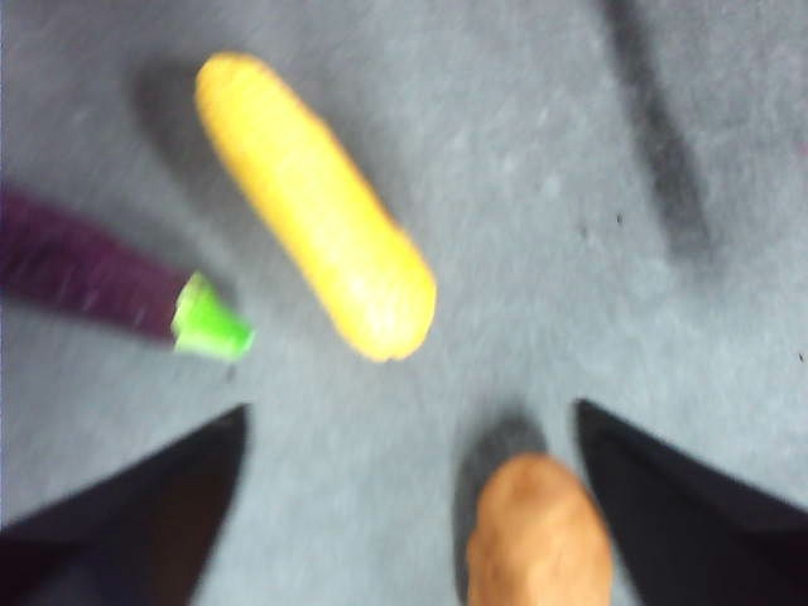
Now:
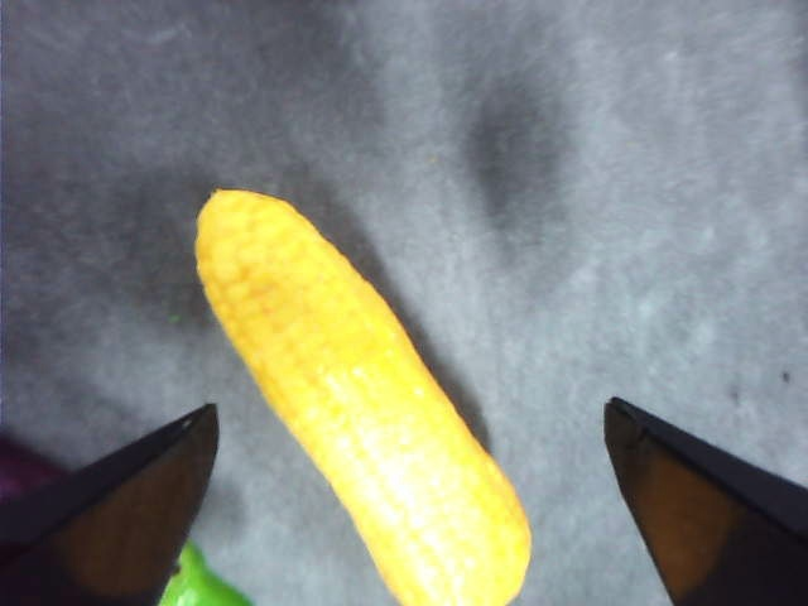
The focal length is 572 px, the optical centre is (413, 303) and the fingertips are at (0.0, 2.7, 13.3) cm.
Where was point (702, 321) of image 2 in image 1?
[549, 176]
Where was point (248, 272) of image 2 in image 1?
[232, 98]
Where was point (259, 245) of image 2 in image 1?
[238, 82]
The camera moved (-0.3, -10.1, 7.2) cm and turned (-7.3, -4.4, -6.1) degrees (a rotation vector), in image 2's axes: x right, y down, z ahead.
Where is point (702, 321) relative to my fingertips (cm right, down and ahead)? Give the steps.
Same point in image 1: (549, 176)
Lens distortion: small
Corrected for the turn = (549, 176) rotated by (7.3, 4.4, 6.1) degrees = (620, 112)
Parallax in y = 112 - 321 = -209 px
Pixels from centre = 112 - 303 = -191 px
Depth = (focal length · move down - pixels from centre · move ahead) / parallax = (572 · (-10.1) - (-191) · 7.2) / (-209) = (-5777.2 - (-1375.2)) / (-209) = -4402 / (-209) = 21.1 cm
Right of the camera = (x - centre x) · depth / focal length = (702 - 413) · 21.1 / 572 = 10.7 cm
Down from the camera = (y - centre y) · depth / focal length = (321 - 303) · 21.1 / 572 = 0.7 cm
From the fingertips = (right, down, depth) - fingertips = (10.7, 0.7, 21.1) - (0.0, 2.7, 13.3) = (10.7, -2.0, 7.8) cm
Between the fingers? no
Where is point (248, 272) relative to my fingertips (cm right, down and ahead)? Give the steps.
Same point in image 1: (232, 98)
Lens distortion: small
Corrected for the turn = (232, 98) rotated by (7.3, 4.4, 6.1) degrees = (298, 0)
Parallax in y = 0 - 272 = -272 px
Pixels from centre = 0 - 303 = -303 px
Depth = (focal length · move down - pixels from centre · move ahead) / parallax = (572 · (-10.1) - (-303) · 7.2) / (-272) = (-5777.2 - (-2181.6)) / (-272) = -3595.6 / (-272) = 13.2 cm
Right of the camera = (x - centre x) · depth / focal length = (248 - 413) · 13.2 / 572 = -3.8 cm
Down from the camera = (y - centre y) · depth / focal length = (272 - 303) · 13.2 / 572 = -0.7 cm
From the fingertips = (right, down, depth) - fingertips = (-3.8, -0.7, 13.2) - (0.0, 2.7, 13.3) = (-3.8, -3.4, -0.1) cm
Between the fingers? no
